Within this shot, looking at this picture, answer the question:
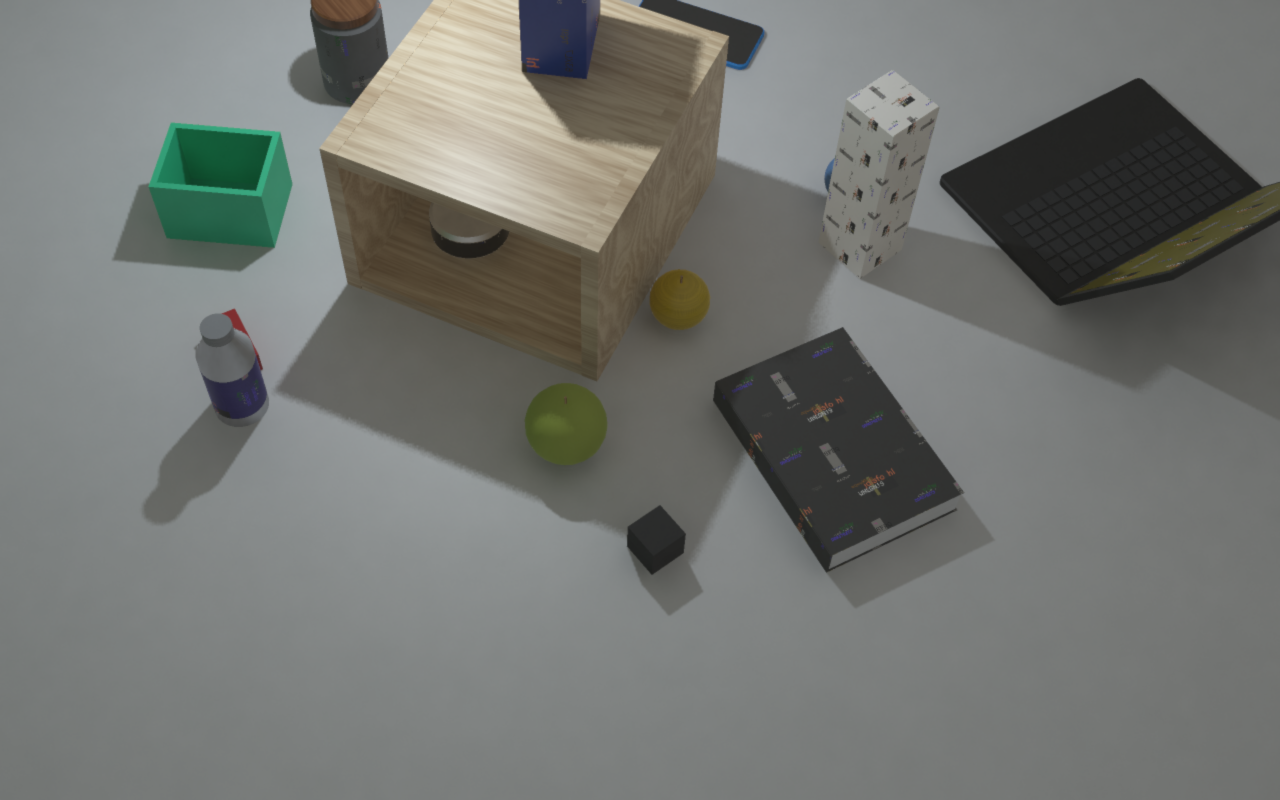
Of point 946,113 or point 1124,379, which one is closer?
point 1124,379

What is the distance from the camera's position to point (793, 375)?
1569mm

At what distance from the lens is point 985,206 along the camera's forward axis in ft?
5.678

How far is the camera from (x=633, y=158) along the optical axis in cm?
149.0

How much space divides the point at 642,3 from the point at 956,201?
1.530 feet

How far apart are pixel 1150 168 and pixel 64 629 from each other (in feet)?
4.115

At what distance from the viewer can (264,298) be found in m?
1.647

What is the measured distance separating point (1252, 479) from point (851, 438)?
0.409 meters

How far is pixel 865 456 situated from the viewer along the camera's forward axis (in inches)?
59.77

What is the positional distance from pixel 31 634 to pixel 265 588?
0.699 feet

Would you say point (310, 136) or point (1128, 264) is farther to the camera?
point (310, 136)

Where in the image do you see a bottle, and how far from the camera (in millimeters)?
[231, 372], 1481 millimeters

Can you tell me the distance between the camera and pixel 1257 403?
1608mm

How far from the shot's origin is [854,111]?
1.526 metres

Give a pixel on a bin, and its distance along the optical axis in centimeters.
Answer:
(221, 168), 171.3 centimeters

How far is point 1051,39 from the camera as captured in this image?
1898mm

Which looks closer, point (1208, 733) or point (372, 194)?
point (1208, 733)

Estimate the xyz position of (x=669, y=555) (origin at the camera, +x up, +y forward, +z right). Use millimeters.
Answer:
(-147, 1472, 28)

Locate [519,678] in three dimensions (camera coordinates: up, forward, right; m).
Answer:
(-0.254, 1.417, -0.110)
